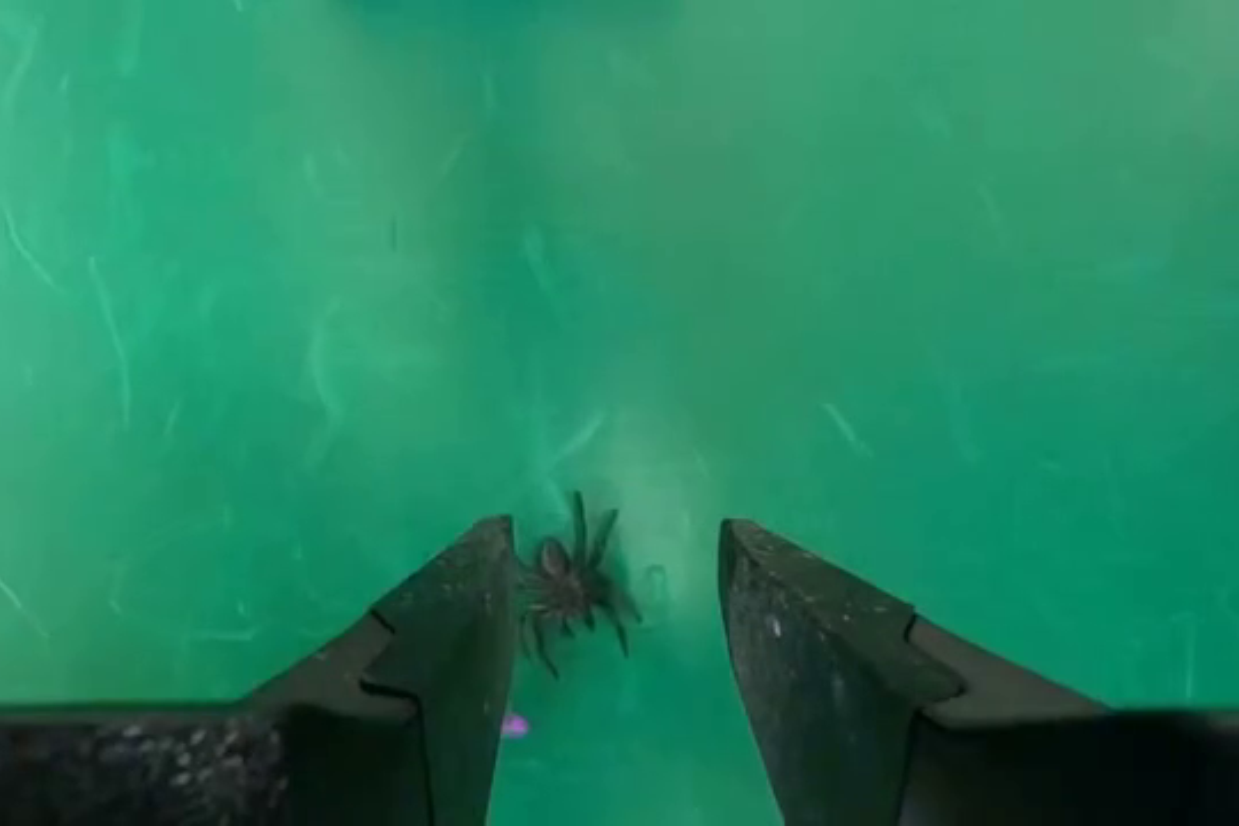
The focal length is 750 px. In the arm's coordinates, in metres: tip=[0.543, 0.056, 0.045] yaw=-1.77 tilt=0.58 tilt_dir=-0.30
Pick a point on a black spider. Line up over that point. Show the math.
Black spider: pixel (570, 588)
Where the gripper would land: (589, 561)
Error right in the image: about -0.004 m
Error up in the image: about -0.005 m
Image right, in the arm's axes = (cos(yaw), sin(yaw)) = (cos(-1.77), sin(-1.77)) = (-0.198, -0.980)
Image up, in the arm's axes = (-sin(yaw), cos(yaw)) = (0.980, -0.198)
Move = error right * image right + error up * image up = -0.004 * (-0.198, -0.980) + (-0.005) * (0.980, -0.198) = (-0.004, 0.005) m
Target = tip + move = (0.543, 0.056) + (-0.004, 0.005) = (0.539, 0.061) m
Length of the move = sqrt((-0.004)^2 + 0.005^2) = 0.006 m
Lined up already (within 0.02 m)? 0.006 < 0.02, so yes
